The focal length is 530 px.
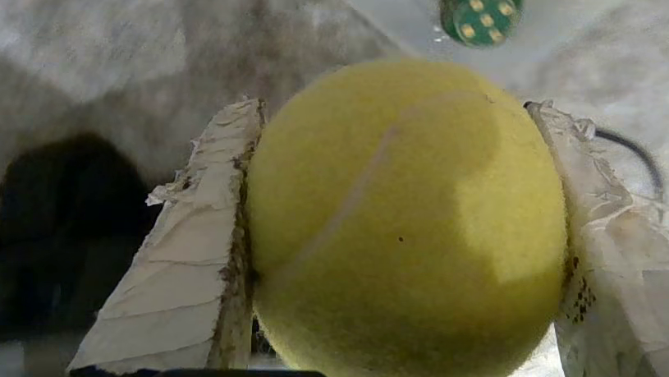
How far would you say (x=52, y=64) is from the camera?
1.572 feet

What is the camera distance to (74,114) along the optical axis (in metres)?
0.519

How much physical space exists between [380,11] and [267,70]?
13.6 cm

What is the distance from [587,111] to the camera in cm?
51.1

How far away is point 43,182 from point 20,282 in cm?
11.6

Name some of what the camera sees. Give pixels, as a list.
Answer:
- yellow-green tennis ball (405, 235)

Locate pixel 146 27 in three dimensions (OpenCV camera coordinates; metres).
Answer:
(-0.164, -0.140, 0.454)

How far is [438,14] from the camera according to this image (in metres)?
0.439

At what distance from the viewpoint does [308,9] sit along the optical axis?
1.450 feet

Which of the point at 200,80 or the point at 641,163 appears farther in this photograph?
the point at 641,163

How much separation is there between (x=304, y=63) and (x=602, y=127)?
0.315 meters

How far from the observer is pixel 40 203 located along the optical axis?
0.447m

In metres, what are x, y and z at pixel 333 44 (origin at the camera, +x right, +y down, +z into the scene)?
(-0.001, -0.128, 0.465)

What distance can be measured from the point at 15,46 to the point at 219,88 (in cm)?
18.1

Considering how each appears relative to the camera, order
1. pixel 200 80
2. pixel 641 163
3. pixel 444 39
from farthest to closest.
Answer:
pixel 641 163
pixel 200 80
pixel 444 39

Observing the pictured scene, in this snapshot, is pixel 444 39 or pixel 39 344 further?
pixel 444 39

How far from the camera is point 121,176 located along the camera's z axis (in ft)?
1.739

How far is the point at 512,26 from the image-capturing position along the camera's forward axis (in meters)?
0.395
